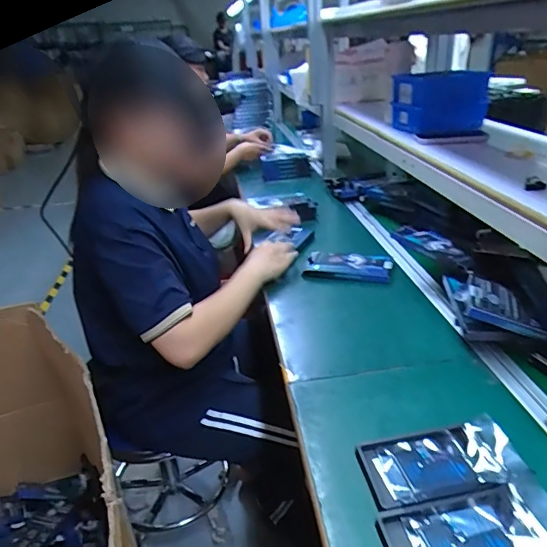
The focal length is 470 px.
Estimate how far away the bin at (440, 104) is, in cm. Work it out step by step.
Edges: (391, 103), (488, 103)
Physical size ~ 23.3 cm
Size in pixels = 488 - 391 = 97 px
Distance from the camera = focal length * physical size / size in pixels = 470 * 23.3 / 97 = 112.9 cm
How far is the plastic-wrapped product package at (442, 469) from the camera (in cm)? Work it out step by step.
Edges: (365, 480), (512, 445)
Physical size ~ 17.4 cm
Size in pixels = sqrt((512 - 365)**2 + (480 - 445)**2) = 151 px
Distance from the camera = focal length * physical size / size in pixels = 470 * 17.4 / 151 = 54.2 cm
